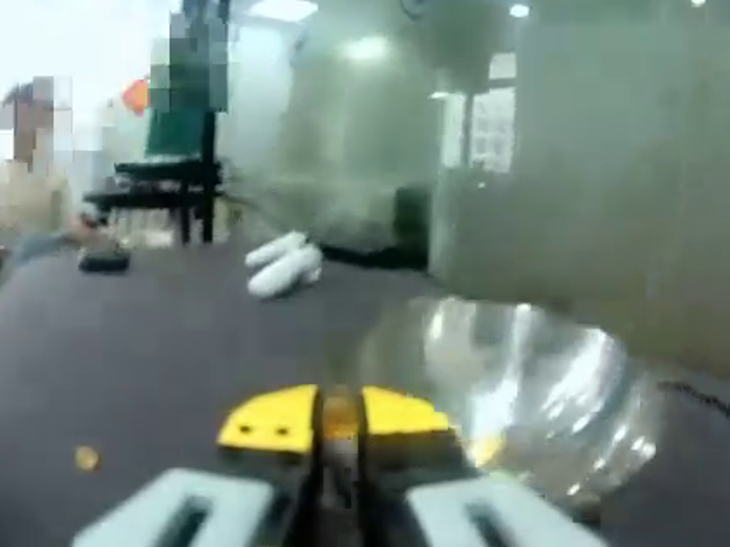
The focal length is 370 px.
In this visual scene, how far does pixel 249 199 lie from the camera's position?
142.1 centimetres

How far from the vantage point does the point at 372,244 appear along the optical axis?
743 millimetres

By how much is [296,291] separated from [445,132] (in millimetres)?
380

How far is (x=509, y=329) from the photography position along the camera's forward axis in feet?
0.86

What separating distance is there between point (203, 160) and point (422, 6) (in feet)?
2.05

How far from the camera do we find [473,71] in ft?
1.72

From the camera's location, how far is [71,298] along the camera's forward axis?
15.04 inches

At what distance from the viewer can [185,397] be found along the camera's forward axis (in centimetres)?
26.7

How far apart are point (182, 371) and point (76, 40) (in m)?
3.60

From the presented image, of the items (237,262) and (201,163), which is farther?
(201,163)

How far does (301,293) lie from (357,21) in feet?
2.19

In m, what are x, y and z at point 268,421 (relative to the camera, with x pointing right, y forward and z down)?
(-0.025, 0.090, 0.040)

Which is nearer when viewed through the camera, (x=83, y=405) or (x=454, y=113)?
(x=83, y=405)

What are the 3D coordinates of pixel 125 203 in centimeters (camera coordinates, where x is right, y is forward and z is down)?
(-115.9, 146.2, -30.6)

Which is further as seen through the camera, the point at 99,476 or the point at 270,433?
the point at 99,476

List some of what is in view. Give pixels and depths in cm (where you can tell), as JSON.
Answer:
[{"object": "stainless steel bowl", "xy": [530, 381], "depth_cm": 22.6}, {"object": "QQ candy", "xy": [338, 412]}]

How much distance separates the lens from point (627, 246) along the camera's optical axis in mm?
389

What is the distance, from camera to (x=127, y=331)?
343 millimetres
